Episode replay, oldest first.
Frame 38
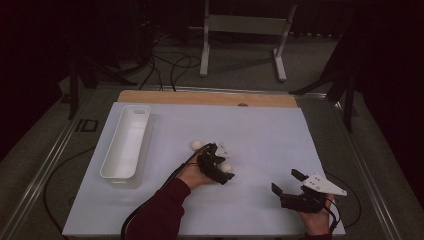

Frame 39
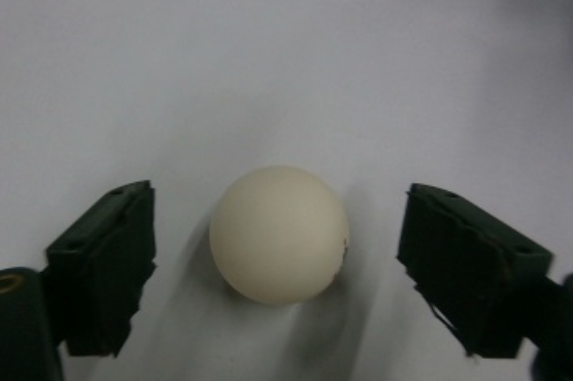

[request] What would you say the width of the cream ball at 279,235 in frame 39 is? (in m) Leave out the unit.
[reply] 0.037
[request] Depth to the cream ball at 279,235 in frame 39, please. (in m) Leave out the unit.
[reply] 0.085
